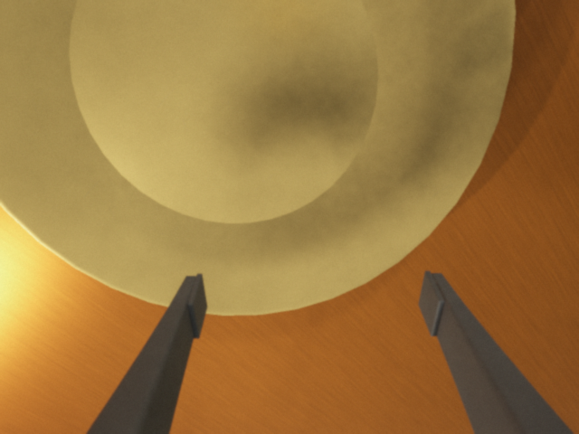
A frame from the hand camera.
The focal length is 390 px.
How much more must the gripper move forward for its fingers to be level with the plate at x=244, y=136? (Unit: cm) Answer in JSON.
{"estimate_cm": 8.3}

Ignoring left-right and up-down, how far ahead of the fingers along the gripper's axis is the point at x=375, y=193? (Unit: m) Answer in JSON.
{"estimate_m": 0.077}

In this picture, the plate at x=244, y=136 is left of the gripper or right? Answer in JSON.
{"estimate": "left"}

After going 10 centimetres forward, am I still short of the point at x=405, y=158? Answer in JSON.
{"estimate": false}

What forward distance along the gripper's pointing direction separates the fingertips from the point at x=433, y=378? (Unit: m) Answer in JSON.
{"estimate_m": 0.083}

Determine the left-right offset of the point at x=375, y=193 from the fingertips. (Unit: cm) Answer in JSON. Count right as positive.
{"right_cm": 3.9}

